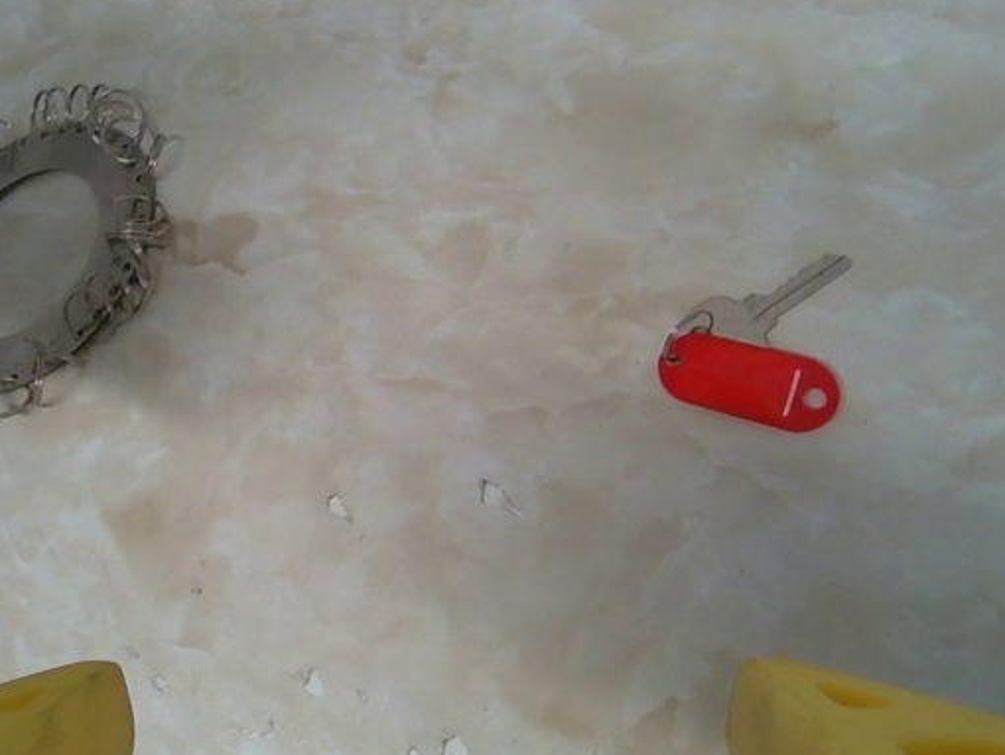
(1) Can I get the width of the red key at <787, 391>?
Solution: About 21 millimetres.
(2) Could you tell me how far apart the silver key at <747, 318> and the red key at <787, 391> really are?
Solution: Approximately 27 millimetres.
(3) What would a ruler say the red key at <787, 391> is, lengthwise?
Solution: I'd say 50 millimetres.
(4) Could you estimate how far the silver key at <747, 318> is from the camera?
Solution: 229 millimetres.
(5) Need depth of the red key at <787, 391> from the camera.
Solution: Its depth is about 213 millimetres.
